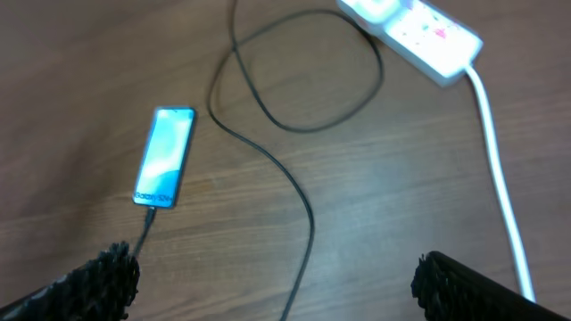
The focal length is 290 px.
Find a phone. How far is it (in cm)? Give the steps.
Pixel: (157, 184)
Edges: (152, 206), (177, 106)
Size in pixels = sqrt((177 - 152)^2 + (206 - 106)^2) = 103 px
Actual size: about 16.2 cm
Depth = focal length * actual size / size in pixels = 290 * 16.2 / 103 = 45.6 cm
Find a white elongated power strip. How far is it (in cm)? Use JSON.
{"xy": [434, 43], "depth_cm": 34.7}
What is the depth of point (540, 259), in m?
0.276
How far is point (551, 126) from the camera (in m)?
0.307
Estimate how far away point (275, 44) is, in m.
0.454
